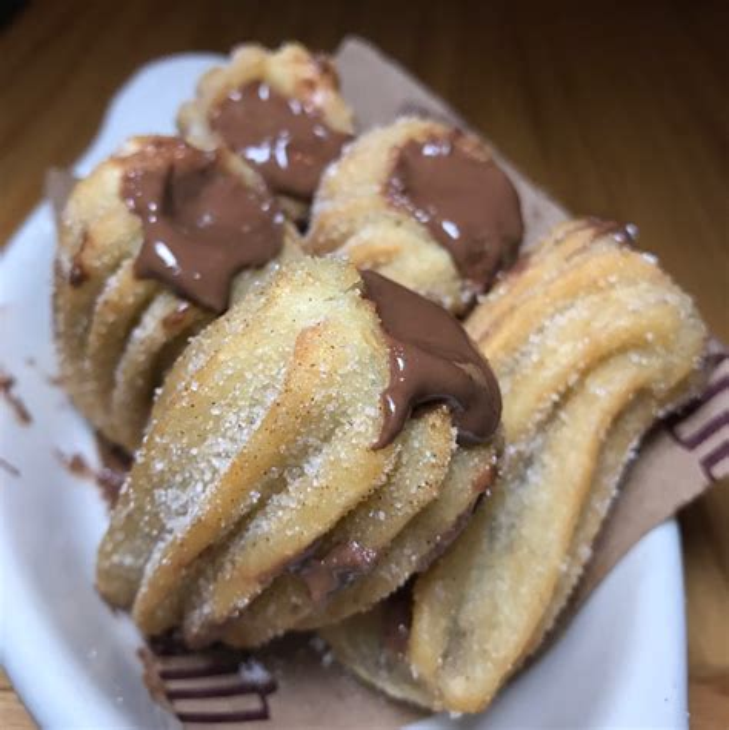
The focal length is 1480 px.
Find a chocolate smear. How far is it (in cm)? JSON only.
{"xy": [197, 220], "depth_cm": 25.7}
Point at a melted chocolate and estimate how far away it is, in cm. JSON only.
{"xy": [431, 365], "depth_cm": 21.7}
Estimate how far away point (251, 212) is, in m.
0.262
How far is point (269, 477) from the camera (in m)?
0.224
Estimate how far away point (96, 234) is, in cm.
25.6
